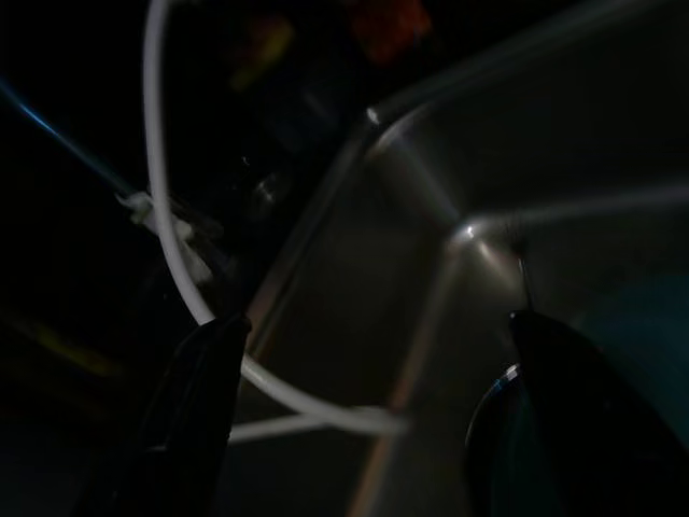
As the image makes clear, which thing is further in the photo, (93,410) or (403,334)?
(403,334)

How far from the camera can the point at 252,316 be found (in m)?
0.384

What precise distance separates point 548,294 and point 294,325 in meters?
0.247

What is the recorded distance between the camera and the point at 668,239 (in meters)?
0.374

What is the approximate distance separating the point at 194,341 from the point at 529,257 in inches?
16.96

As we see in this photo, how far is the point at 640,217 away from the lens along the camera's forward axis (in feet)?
1.302

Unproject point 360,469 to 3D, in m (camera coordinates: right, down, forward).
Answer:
(0.012, 0.202, 0.413)

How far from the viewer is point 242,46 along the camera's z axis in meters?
0.469

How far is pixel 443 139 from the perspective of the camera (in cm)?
45.8

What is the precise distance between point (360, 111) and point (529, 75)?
0.602ft

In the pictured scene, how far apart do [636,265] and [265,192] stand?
361 millimetres

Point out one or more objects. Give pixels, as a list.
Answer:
- white cable [162,217]

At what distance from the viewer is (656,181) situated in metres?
0.393

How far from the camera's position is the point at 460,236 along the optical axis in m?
0.516

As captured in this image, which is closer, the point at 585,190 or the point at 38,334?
the point at 38,334

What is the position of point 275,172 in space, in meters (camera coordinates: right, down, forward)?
(-0.081, -0.092, 0.489)

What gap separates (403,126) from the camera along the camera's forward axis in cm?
46.1
